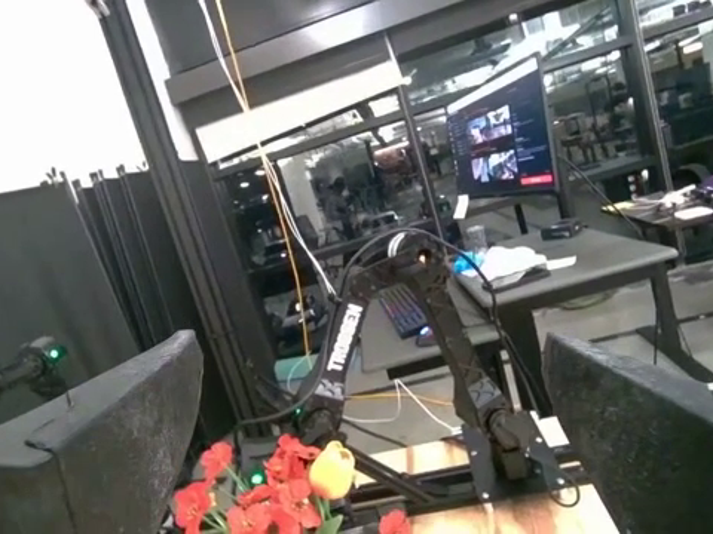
depth to the spot at x=391, y=174: 3.5 meters
deeper of the spot at x=260, y=396 and the spot at x=284, y=156: the spot at x=284, y=156
estimated 3D distance, the spot at x=31, y=251 to the spot at x=149, y=438: 2.5 meters
distance from the spot at x=391, y=174 to the spot at x=260, y=396: 3.0 meters
the spot at x=351, y=117 z-depth: 3.4 meters
depth to the spot at x=31, y=251: 2.1 meters
